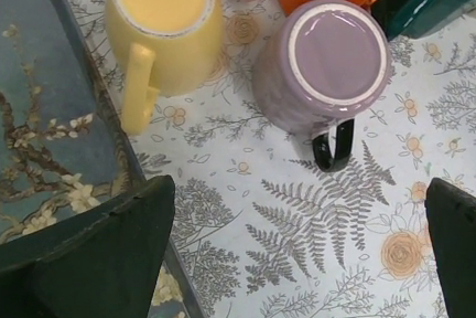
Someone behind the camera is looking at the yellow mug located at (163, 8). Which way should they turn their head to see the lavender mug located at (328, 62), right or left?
Right
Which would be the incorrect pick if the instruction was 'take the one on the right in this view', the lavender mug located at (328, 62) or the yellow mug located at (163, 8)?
The yellow mug
